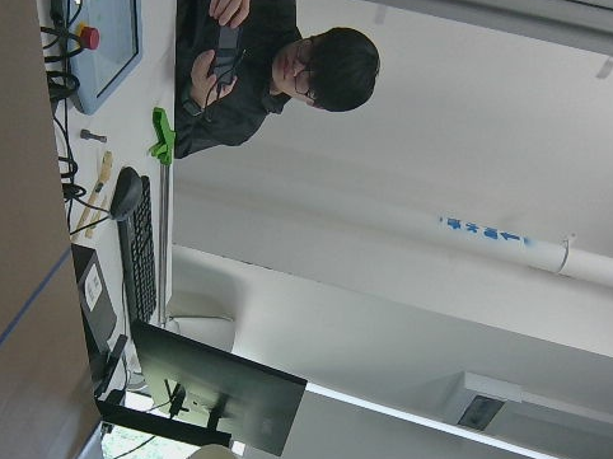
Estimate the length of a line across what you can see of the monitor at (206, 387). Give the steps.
True size ≈ 30.9 cm
Edges: (141, 364), (293, 418)
Size in the image = √((293 - 141)² + (418 - 364)²) = 161 px
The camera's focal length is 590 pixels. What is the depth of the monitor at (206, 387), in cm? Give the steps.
Depth = focal length · true size / size in the image = 590 · 30.9 / 161 = 113.2 cm
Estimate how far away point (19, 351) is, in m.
0.701
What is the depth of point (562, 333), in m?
2.308
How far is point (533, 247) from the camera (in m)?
2.395
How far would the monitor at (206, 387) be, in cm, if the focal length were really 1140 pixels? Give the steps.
Depth = focal length · true size / size in the image = 1140 · 30.9 / 161 = 218.8 cm
